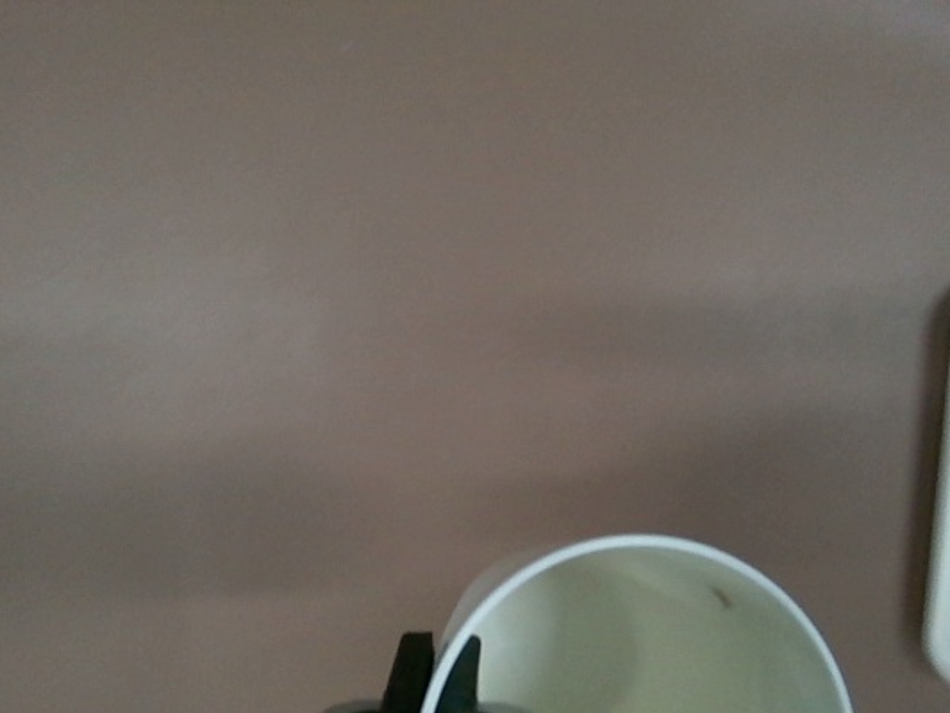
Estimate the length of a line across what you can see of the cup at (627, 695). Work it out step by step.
Physical size ≈ 8.2 cm
Edge pixels: (427, 695), (847, 695)
Size in the image = 847 − 427 = 420 px
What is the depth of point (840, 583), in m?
0.367
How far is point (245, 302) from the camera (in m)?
0.330
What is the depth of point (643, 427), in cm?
34.9
